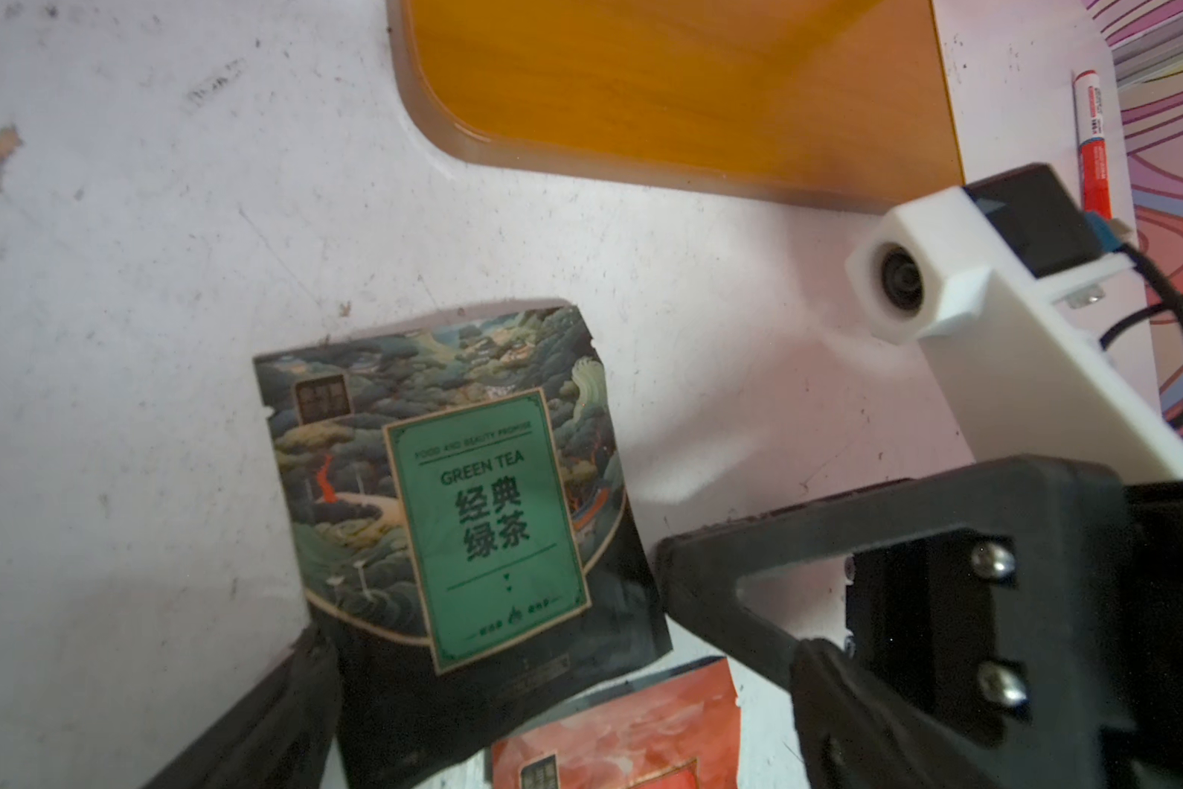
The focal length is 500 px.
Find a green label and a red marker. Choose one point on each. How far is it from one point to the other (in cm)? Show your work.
Green label: pixel (474, 458), depth ≈ 11.2 cm
Red marker: pixel (1084, 86), depth ≈ 44.0 cm
Offset in the image plane ≈ 54.8 cm
Depth offset = 44.0 − 11.2 = 32.8 cm
Straight-line distance = √(offset in the image plane² + depth offset²) = √(54.8² + 32.8²) = 63.9 cm
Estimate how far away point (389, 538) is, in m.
0.10
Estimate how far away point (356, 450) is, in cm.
10.2
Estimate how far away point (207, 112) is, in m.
0.10
